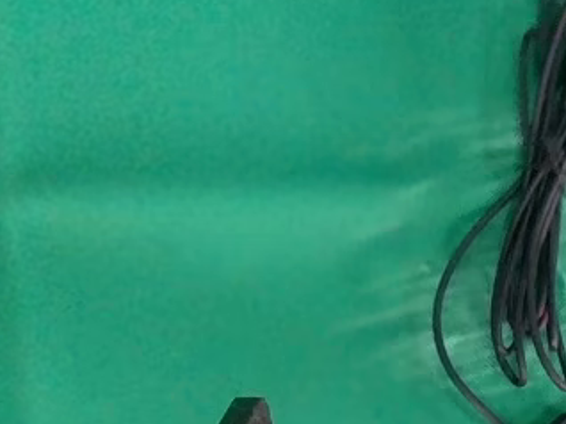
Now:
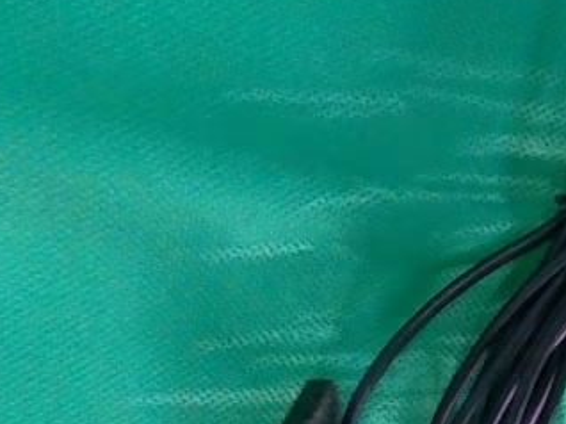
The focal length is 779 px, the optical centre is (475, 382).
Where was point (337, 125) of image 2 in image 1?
[396, 158]
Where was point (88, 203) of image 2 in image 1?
[287, 230]
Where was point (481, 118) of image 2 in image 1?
[466, 135]
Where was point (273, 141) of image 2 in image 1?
[368, 175]
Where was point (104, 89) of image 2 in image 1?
[284, 172]
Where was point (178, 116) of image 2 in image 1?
[321, 175]
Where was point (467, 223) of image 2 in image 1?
[475, 190]
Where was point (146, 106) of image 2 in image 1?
[305, 174]
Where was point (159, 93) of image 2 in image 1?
[309, 167]
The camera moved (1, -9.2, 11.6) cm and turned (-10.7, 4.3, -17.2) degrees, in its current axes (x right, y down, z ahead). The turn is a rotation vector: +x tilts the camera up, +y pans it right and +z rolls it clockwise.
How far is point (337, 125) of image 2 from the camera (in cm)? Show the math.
Match in image 1: (396, 158)
Lens distortion: small
Without the rotation = (396, 158) rotated by (10.7, -4.3, 17.2) degrees = (428, -35)
Parallax in y = -35 - 125 = -160 px
Pixels from centre = -35 - 382 = -417 px
Depth = (focal length * move down - pixels from centre * move ahead) / parallax = (779 * (-9.2) - (-417) * 11.6) / (-160) = (-7166.8 - (-4837.2)) / (-160) = -2329.6 / (-160) = 14.6 cm
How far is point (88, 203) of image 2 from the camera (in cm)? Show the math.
Match in image 1: (287, 230)
Lens distortion: small
Without the rotation = (287, 230) rotated by (10.7, -4.3, 17.2) degrees = (292, 5)
Parallax in x = 292 - 88 = 204 px
Pixels from centre = 292 - 475 = -183 px
Depth = (focal length * move right - pixels from centre * move ahead) / parallax = (779 * 1 - (-183) * 11.6) / 204 = (779 - (-2122.8)) / 204 = 2901.8 / 204 = 14.2 cm
